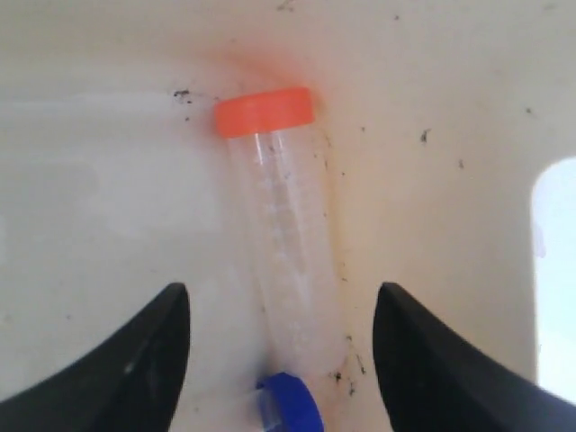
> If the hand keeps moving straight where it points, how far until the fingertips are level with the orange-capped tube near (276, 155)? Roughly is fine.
5 centimetres along the approach axis.
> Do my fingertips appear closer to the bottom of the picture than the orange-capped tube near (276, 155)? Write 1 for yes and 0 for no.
1.
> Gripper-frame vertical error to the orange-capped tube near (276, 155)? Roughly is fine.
Shift 3 centimetres up.
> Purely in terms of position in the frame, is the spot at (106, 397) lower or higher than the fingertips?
In the frame, the spot at (106, 397) appears lower than the fingertips.
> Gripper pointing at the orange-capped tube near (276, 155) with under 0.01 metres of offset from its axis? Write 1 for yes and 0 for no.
0
